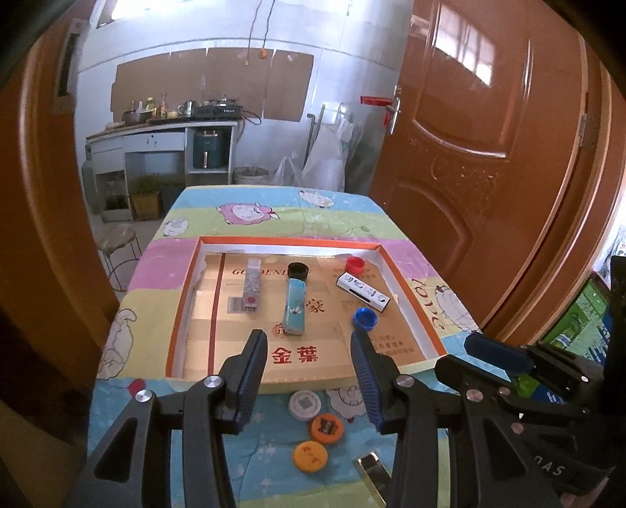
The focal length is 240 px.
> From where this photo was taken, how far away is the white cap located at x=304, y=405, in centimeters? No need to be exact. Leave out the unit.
20
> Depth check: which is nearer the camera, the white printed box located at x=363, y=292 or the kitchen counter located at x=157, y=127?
white printed box
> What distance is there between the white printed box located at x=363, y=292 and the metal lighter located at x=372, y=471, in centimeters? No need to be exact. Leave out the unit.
23
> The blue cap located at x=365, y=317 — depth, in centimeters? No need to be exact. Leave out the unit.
30
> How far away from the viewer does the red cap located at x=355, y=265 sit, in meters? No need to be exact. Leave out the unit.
0.39
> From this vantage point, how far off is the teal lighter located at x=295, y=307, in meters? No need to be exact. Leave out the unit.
0.28
